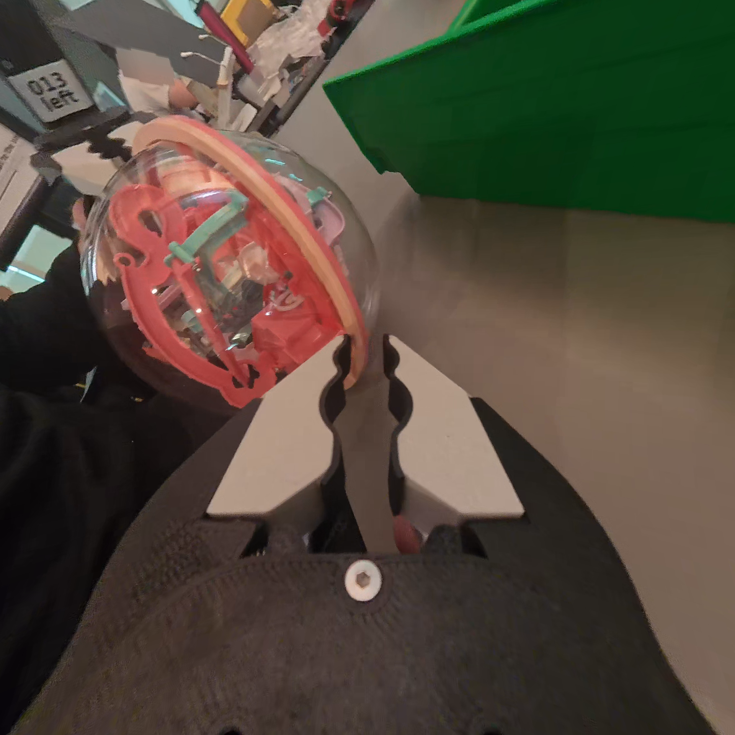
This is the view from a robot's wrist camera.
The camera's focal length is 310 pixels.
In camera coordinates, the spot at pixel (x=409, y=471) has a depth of 7 cm.
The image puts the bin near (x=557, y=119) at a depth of 12 cm.
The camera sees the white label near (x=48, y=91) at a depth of 23 cm.
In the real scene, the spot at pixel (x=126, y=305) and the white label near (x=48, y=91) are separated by 24 cm, point to point.
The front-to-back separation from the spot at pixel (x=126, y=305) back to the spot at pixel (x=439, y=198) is 11 cm.
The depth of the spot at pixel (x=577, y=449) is 13 cm.
